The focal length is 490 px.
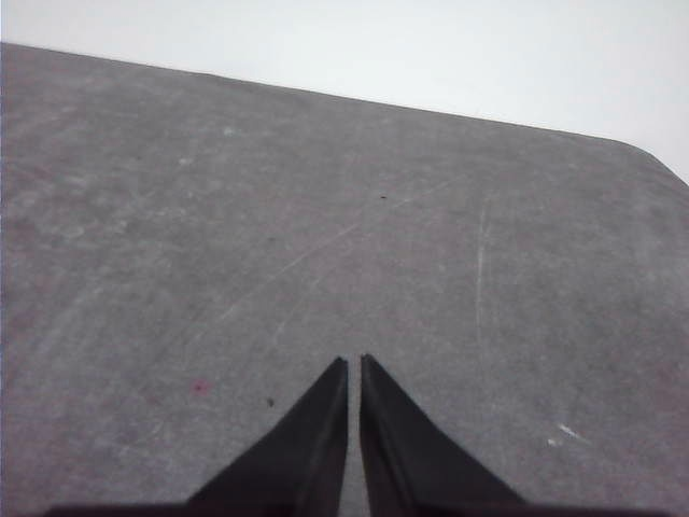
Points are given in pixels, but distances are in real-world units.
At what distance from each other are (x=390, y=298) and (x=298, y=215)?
0.389 ft

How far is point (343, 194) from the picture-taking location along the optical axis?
0.45 m

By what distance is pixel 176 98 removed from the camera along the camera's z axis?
0.59 meters

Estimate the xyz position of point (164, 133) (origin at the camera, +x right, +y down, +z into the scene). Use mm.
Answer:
(-194, -127, 500)

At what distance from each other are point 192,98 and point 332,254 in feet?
1.15

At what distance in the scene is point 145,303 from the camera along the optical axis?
292 mm

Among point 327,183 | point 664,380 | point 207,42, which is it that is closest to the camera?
point 664,380

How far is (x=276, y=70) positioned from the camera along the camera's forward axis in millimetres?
675

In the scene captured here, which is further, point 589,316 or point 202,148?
point 202,148

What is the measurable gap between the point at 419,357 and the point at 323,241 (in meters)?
0.13

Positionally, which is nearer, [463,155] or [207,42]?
[463,155]

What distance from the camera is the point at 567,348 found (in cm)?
31.4

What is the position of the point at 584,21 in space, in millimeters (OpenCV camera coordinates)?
(290, -298, 617)

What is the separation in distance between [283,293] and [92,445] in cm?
13.7

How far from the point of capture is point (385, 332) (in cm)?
30.2

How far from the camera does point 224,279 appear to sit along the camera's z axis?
321 millimetres

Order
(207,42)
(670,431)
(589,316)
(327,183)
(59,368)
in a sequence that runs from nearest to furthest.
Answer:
(59,368) < (670,431) < (589,316) < (327,183) < (207,42)

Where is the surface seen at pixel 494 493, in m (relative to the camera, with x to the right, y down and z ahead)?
(0.020, 0.033, 0.069)

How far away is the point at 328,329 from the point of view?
0.973ft

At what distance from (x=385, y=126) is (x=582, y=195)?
245mm

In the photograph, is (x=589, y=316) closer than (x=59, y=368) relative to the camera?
No

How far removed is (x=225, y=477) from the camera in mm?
73

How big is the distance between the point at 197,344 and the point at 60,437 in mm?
77
